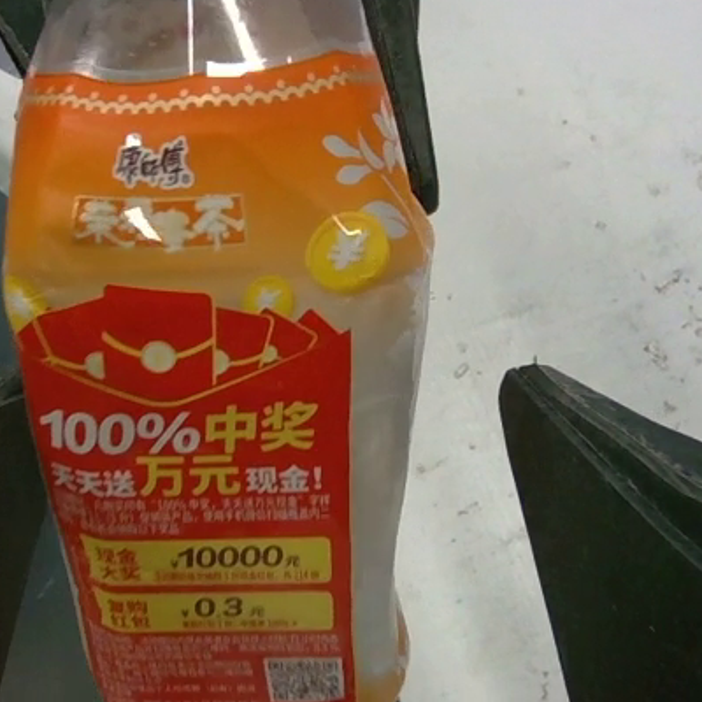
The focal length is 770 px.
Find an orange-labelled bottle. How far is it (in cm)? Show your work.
Position in the image: (218, 248)
Opposite edges: (6, 282), (427, 282)
Size in the image = 427 - 6 = 421 px
Actual size: about 5.7 cm
Distance = focal length * actual size / size in the image = 770 * 5.7 / 421 = 10.4 cm
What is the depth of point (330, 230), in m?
0.099
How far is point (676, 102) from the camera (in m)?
0.564
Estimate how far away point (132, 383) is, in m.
0.101
